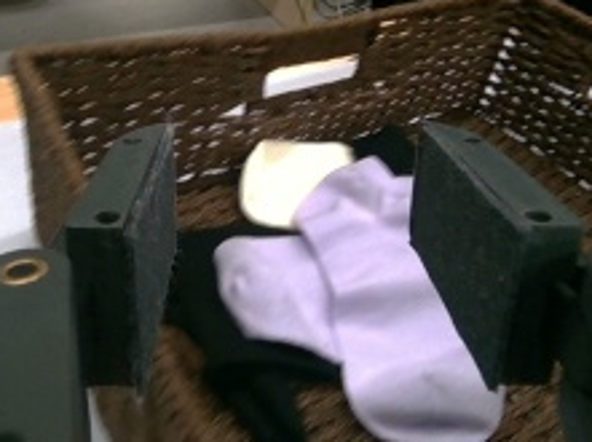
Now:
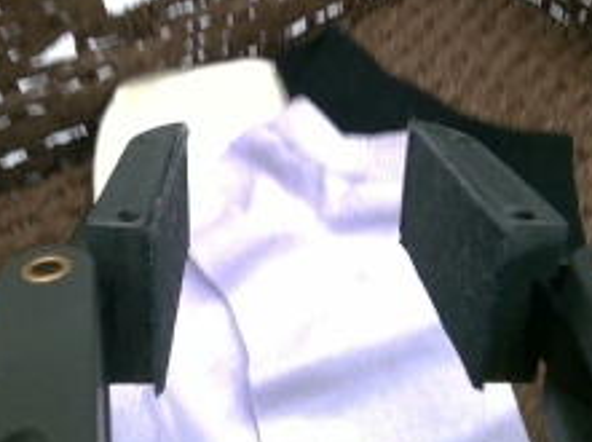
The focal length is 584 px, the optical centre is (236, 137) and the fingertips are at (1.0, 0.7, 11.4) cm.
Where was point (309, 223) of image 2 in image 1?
[371, 220]
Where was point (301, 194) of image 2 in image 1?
[366, 205]
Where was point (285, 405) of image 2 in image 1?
[352, 316]
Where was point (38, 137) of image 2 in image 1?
[204, 166]
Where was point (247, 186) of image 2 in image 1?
[334, 201]
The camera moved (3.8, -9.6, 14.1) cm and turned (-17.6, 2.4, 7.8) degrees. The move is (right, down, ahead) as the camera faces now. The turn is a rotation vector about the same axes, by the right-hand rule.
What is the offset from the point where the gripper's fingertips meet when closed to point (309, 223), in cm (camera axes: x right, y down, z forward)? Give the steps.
Match in image 1: (371, 220)
Lens distortion: small
With the camera's turn undone = (371, 220) rotated by (17.6, -2.4, -7.8) degrees = (344, 22)
Shift in y = 22 - 223 = -201 px
Pixels from centre = 22 - 137 = -115 px
Depth = (focal length × move down - pixels from centre × move ahead) / shift = (584 × (-9.6) - (-115) × 14.1) / (-201) = (-5606.4 - (-1621.5)) / (-201) = -3984.9 / (-201) = 19.8 cm
Right of the camera = (x - centre x) × depth / focal length = (309 - 236) × 19.8 / 584 = 2.5 cm
Down from the camera = (y - centre y) × depth / focal length = (223 - 137) × 19.8 / 584 = 2.9 cm
Offset = (right, down, depth) - fingertips = (2.5, 2.9, 19.8) - (1.0, 0.7, 11.4) = (1.5, 2.2, 8.4) cm
Is that point where the fingertips would close? no
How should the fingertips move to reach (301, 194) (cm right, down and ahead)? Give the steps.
Match in image 1: (366, 205)
Lens distortion: small
With the camera's turn undone = (366, 205) rotated by (17.6, -2.4, -7.8) degrees = (338, 8)
Shift in y = 8 - 194 = -186 px
Pixels from centre = 8 - 137 = -129 px
Depth = (focal length × move down - pixels from centre × move ahead) / shift = (584 × (-9.6) - (-129) × 14.1) / (-186) = (-5606.4 - (-1818.9)) / (-186) = -3787.5 / (-186) = 20.4 cm
Right of the camera = (x - centre x) × depth / focal length = (301 - 236) × 20.4 / 584 = 2.3 cm
Down from the camera = (y - centre y) × depth / focal length = (194 - 137) × 20.4 / 584 = 2.0 cm
Offset = (right, down, depth) - fingertips = (2.3, 2.0, 20.4) - (1.0, 0.7, 11.4) = (1.3, 1.3, 9.0) cm
Is that point where the fingertips would close? no
